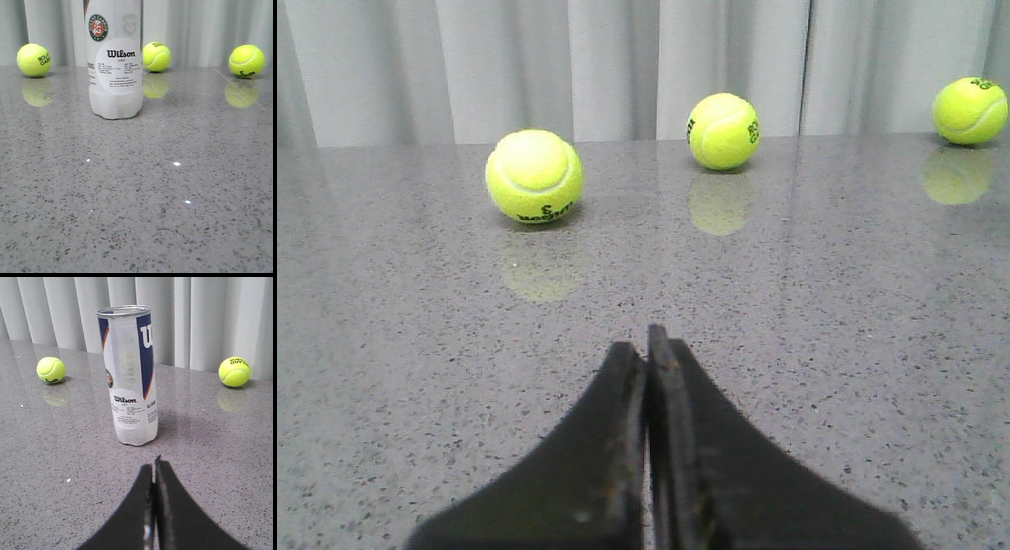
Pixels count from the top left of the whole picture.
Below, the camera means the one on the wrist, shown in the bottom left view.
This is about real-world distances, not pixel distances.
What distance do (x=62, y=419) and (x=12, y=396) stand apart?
197 millimetres

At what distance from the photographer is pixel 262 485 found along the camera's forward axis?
1.177 feet

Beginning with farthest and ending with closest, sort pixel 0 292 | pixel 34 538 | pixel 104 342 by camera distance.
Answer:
pixel 0 292, pixel 104 342, pixel 34 538

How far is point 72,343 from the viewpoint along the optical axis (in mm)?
1010

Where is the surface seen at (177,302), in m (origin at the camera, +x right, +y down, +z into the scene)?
(0.103, -0.281, 0.700)

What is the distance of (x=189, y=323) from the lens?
27.70 inches

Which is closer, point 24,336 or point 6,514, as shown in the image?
point 6,514

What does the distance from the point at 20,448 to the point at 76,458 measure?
107mm

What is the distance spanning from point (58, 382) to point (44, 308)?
425mm

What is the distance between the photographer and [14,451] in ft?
1.553

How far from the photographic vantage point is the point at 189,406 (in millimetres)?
564

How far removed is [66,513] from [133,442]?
14.9cm

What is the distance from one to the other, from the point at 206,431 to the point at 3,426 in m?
0.380

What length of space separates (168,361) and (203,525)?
76.4 centimetres

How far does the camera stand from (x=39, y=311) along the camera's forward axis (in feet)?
3.370

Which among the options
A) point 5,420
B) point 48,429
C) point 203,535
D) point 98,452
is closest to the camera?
point 203,535

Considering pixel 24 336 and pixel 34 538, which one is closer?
pixel 34 538

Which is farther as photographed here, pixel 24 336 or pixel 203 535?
pixel 24 336

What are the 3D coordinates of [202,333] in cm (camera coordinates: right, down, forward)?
(16.6, -20.0, 69.1)

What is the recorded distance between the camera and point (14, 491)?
389 millimetres

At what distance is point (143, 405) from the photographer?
418 mm

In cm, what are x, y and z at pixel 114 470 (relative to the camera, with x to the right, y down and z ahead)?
(-3.2, 8.2, 40.9)

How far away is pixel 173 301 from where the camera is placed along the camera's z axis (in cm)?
72.0
